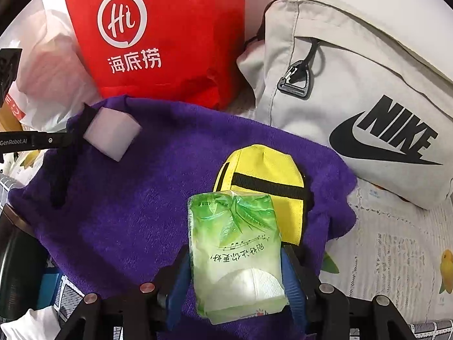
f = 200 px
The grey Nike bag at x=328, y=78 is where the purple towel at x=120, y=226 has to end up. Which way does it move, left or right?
Right.

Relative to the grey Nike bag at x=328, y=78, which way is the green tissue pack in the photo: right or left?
Left.

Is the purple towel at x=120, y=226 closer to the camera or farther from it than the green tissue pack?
Farther.

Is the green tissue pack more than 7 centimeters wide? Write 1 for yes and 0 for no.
0

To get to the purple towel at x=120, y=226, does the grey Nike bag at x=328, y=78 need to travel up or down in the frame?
Down.

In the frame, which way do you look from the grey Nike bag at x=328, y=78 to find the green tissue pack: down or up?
Down.

